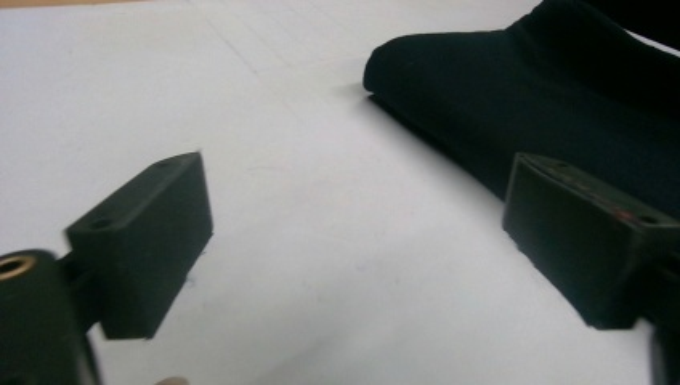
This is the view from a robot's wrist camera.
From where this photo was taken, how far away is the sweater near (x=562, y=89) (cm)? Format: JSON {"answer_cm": 28.1}
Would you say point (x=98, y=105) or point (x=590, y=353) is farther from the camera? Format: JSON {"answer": "point (x=98, y=105)"}
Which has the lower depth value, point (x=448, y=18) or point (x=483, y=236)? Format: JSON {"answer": "point (x=483, y=236)"}
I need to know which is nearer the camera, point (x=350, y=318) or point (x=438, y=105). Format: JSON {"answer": "point (x=350, y=318)"}
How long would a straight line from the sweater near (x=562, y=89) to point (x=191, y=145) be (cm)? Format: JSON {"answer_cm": 28.4}
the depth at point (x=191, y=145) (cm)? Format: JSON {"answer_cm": 19.3}
